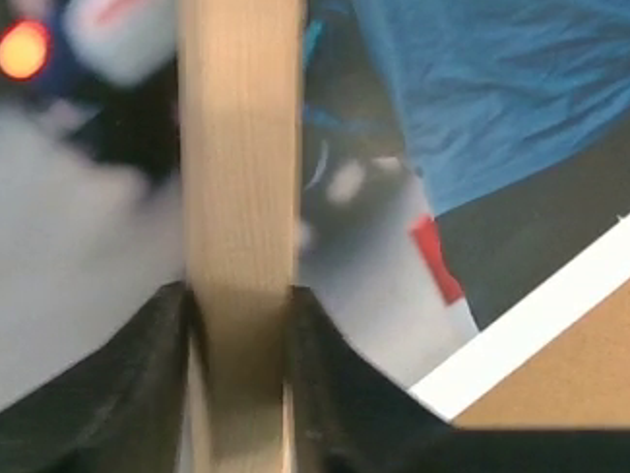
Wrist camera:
<question>The surface at (272,216) nearer to the lens than the surface at (378,363)?</question>
<answer>yes</answer>
<question>The surface at (173,324) nearer to the lens than the surface at (460,43)?</question>
<answer>yes</answer>
<question>The surface at (336,297) nearer to the lens than the surface at (119,55)?</question>
<answer>no</answer>
